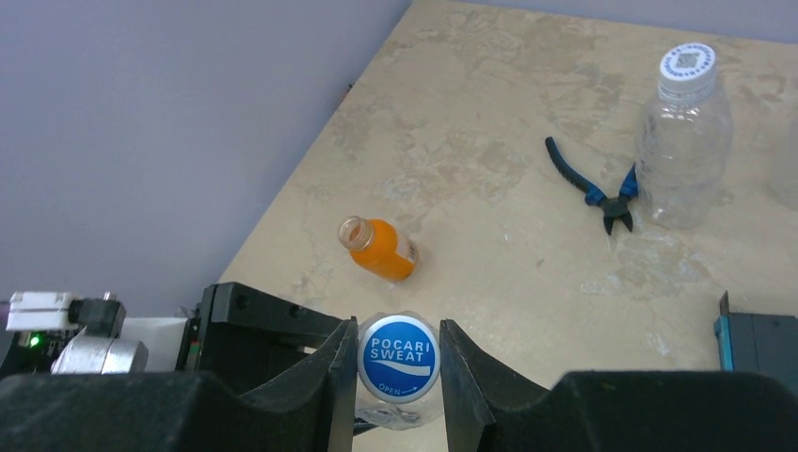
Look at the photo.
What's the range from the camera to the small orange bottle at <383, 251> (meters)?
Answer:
Depth: 0.488 m.
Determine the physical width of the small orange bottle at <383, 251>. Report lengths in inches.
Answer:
Somewhere near 2.4 in.
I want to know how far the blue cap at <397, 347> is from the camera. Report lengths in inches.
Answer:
Roughly 4.8 in.
